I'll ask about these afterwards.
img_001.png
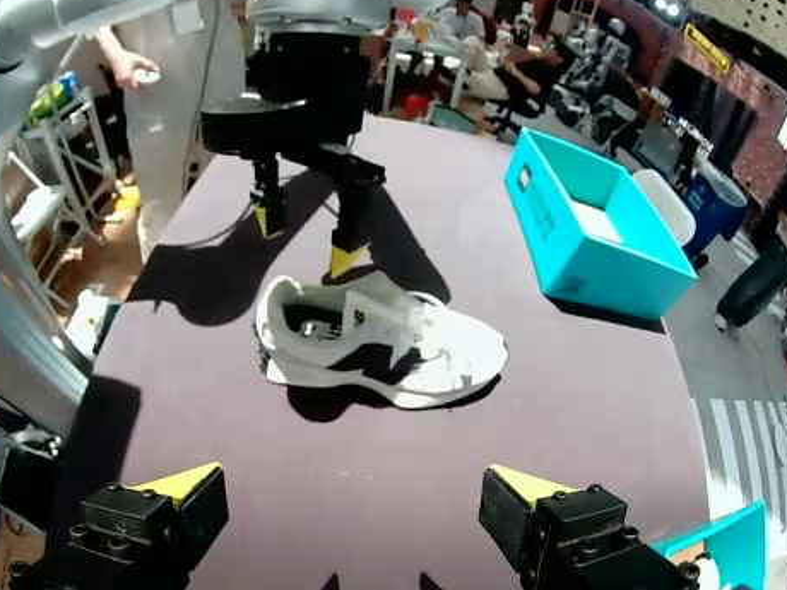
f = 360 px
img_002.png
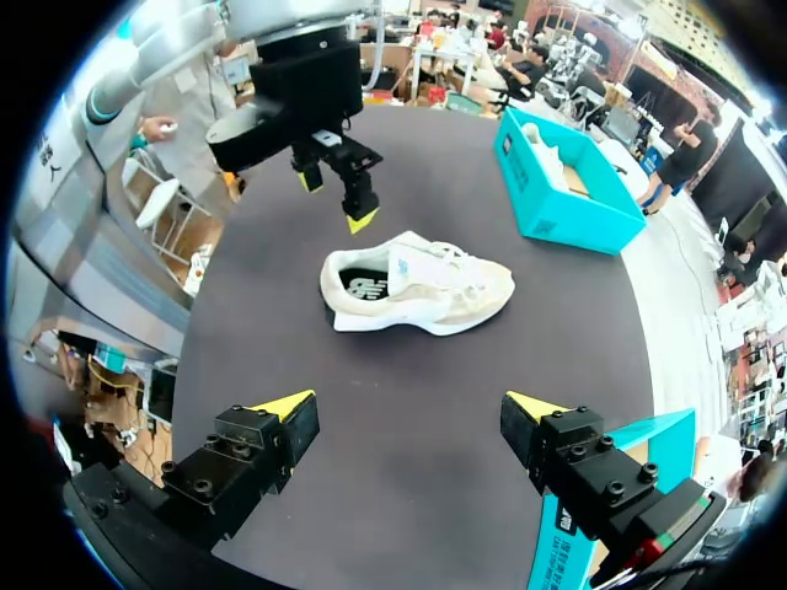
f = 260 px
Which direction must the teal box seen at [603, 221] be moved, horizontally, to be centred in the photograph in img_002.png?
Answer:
Left
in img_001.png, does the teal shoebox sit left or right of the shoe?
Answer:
Right
